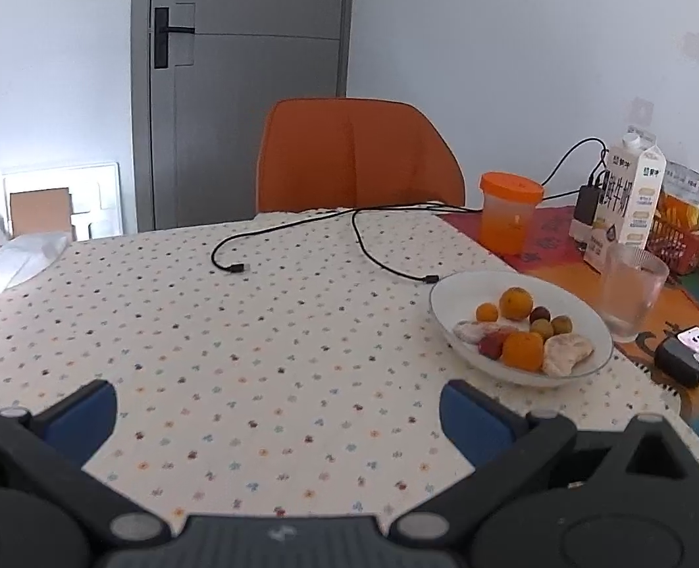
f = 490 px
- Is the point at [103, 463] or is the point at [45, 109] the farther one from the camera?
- The point at [45, 109]
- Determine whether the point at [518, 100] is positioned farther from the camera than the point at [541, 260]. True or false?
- True
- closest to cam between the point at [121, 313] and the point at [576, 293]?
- The point at [121, 313]
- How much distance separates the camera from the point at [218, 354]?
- 0.441 m
